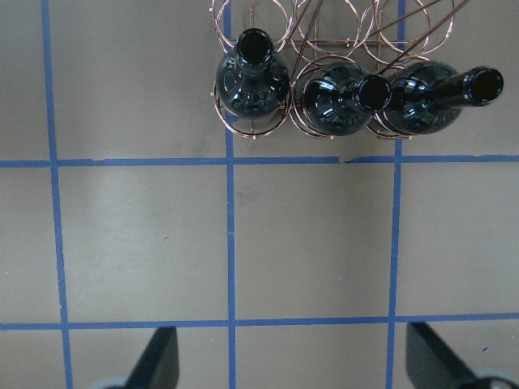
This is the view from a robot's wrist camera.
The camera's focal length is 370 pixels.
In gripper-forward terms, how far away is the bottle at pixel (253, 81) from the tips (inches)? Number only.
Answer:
7.1
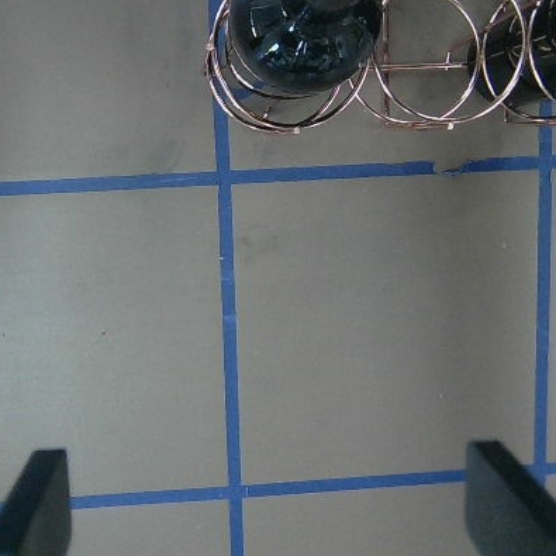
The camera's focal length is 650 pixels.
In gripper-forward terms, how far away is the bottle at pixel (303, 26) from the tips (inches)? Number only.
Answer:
5.2
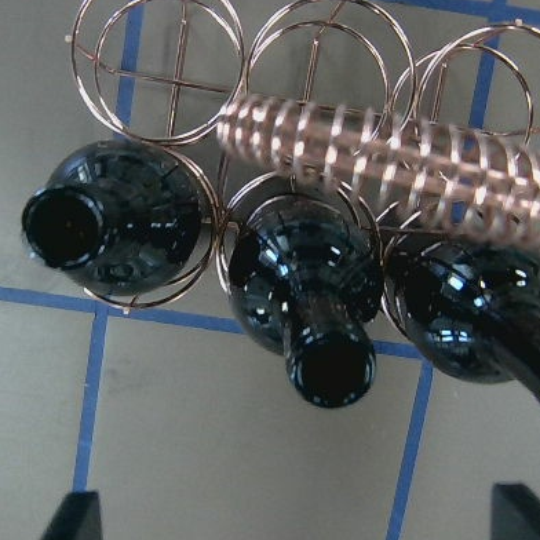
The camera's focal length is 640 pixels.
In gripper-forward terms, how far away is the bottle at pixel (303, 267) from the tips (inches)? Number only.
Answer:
4.0
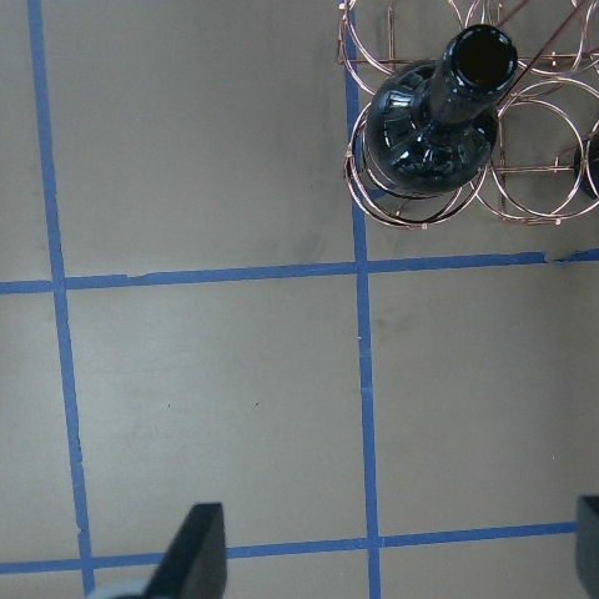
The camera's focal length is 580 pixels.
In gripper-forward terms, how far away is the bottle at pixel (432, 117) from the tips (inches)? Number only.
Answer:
4.9
